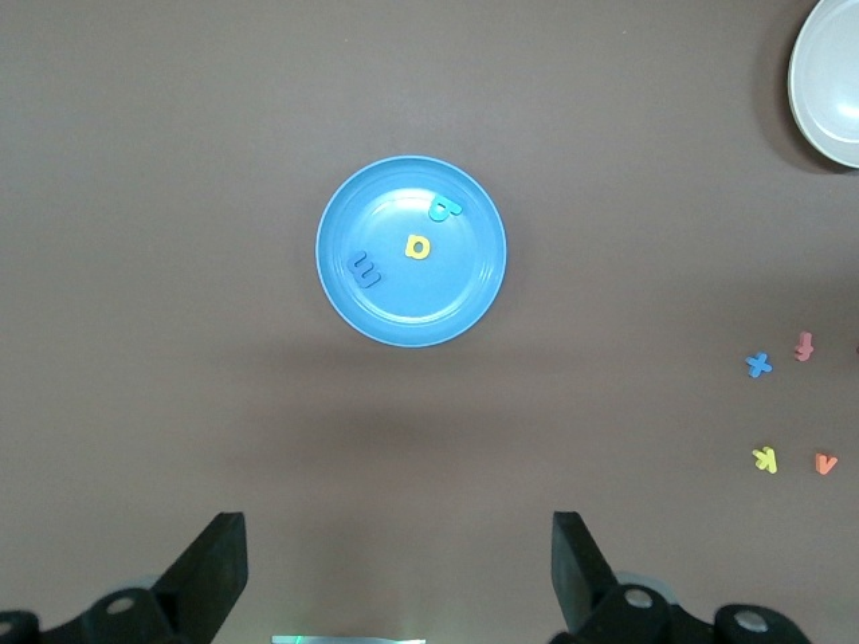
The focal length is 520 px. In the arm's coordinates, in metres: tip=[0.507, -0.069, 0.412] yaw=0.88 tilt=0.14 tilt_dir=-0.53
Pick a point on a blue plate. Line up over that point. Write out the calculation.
Blue plate: pixel (410, 238)
Where the gripper would land: (415, 300)
Offset right in the picture ≈ -0.004 m
Offset up in the picture ≈ 0.067 m
Picture right, in the arm's axes = (cos(yaw), sin(yaw)) = (cos(0.88), sin(0.88)) = (0.637, 0.771)
Picture up, in the arm's axes = (-sin(yaw), cos(yaw)) = (-0.771, 0.637)
Move = offset right × picture right + offset up × picture up = -0.004 × (0.637, 0.771) + 0.067 × (-0.771, 0.637) = (-0.054, 0.040) m
Goal = tip + move = (0.507, -0.069) + (-0.054, 0.040) = (0.453, -0.029) m
Length of the move = √((-0.054)² + 0.040²) = 0.067 m
Already lined up (within 0.02 m)? 0.067 ≥ 0.02, so no
